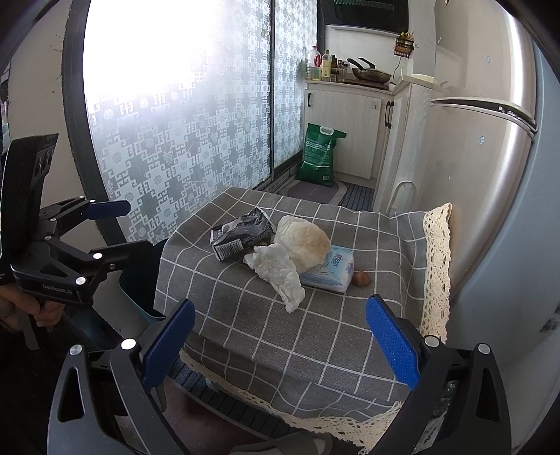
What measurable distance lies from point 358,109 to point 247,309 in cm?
142.3

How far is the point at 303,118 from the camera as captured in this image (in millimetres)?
1499

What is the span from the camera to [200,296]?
217 millimetres

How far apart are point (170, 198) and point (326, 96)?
1200mm

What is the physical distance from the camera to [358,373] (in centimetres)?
14.5

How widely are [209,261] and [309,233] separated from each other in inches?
4.61

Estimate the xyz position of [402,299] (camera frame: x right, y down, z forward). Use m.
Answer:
(0.133, 0.069, 0.198)

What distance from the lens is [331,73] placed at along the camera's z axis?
1167 millimetres

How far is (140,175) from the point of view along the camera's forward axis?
485 millimetres

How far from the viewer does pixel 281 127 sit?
1230mm

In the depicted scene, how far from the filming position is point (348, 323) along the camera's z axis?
17.5 centimetres

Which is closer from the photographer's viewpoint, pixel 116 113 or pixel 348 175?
pixel 116 113

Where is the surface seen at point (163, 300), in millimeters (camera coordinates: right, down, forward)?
(-143, 80, 230)

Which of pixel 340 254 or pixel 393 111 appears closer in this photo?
pixel 340 254

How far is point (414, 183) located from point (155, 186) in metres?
0.751

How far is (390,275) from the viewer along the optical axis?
0.716 feet

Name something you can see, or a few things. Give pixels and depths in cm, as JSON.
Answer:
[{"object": "white crumpled tissue", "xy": [280, 273], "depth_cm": 19.5}, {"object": "black crumpled packet", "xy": [242, 232], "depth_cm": 23.9}, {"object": "blue-white wipes pack", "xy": [329, 271], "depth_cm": 21.6}, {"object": "small brown nut", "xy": [361, 278], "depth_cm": 21.8}, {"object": "pale bag", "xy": [302, 241], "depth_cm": 22.3}]

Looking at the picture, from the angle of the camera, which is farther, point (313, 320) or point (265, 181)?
point (265, 181)
